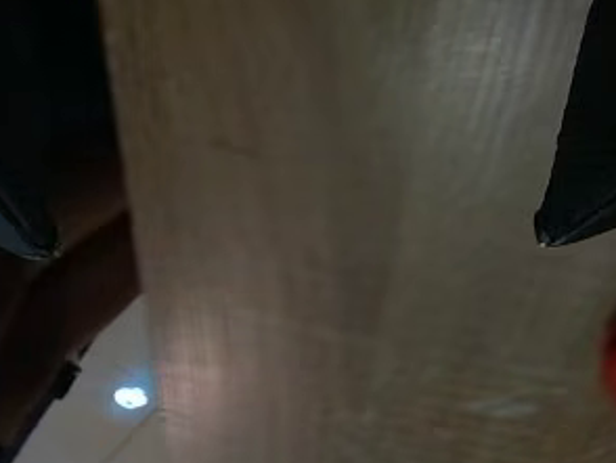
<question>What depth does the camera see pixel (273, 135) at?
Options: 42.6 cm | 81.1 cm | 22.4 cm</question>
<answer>22.4 cm</answer>
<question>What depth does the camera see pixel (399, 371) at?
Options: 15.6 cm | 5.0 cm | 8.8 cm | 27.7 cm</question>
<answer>27.7 cm</answer>
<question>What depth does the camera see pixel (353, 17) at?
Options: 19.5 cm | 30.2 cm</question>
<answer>19.5 cm</answer>
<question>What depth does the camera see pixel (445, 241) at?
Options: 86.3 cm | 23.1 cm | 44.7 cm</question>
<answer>23.1 cm</answer>
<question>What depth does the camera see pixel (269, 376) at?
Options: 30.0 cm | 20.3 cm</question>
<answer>30.0 cm</answer>
